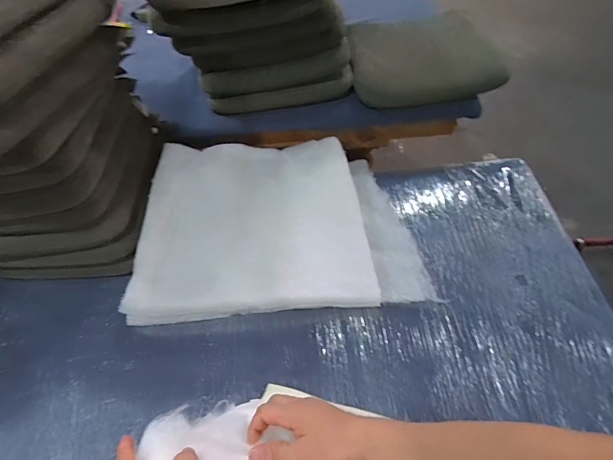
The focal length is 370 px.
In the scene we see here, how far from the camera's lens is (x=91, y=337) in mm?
840

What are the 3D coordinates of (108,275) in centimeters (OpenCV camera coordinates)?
(-49.9, 11.6, 92.4)

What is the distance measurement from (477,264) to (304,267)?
41.9 cm

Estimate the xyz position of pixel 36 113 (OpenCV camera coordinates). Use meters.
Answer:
(-0.440, -0.190, 0.594)

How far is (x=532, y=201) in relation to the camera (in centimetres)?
99.1

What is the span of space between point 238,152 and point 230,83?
0.677 feet

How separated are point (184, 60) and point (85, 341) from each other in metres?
1.008

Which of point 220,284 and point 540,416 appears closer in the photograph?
point 540,416

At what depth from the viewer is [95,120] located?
779mm

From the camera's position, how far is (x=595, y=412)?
2.251ft

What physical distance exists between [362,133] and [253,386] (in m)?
0.797

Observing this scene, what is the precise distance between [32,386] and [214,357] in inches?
15.64

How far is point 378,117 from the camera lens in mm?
1094

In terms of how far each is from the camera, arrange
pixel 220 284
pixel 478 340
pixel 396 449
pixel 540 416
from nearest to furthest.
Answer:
1. pixel 396 449
2. pixel 540 416
3. pixel 478 340
4. pixel 220 284

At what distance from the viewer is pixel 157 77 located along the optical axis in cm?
125.9

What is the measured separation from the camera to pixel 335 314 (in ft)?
2.759

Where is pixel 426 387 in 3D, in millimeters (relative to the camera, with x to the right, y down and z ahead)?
(241, 315, 740)

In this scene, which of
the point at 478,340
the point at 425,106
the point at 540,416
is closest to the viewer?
the point at 540,416

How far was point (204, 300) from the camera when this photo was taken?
0.856 meters

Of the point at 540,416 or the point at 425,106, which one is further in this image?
the point at 425,106

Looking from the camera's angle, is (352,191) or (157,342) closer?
(157,342)

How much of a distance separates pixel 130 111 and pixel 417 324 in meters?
0.878

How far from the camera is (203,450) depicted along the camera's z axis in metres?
0.409
